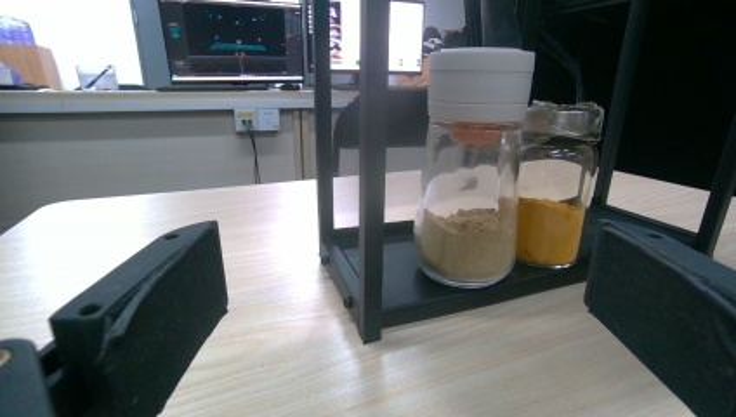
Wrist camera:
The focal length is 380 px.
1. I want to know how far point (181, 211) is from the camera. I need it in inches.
Estimated at 18.8 inches.
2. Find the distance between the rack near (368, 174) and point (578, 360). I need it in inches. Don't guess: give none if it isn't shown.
That's roughly 6.3 inches.
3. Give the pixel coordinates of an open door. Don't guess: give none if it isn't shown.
none
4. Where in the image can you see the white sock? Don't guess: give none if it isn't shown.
none
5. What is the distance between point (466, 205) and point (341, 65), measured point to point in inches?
About 73.3 inches apart.
